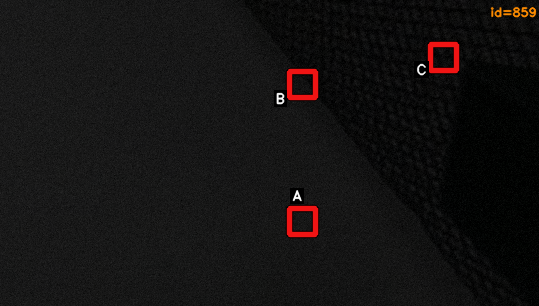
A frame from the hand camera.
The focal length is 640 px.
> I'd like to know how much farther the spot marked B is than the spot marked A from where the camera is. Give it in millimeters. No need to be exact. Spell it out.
forty millimetres
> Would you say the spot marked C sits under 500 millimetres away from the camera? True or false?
true
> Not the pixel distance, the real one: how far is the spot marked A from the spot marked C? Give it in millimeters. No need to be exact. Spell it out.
one hundred one millimetres
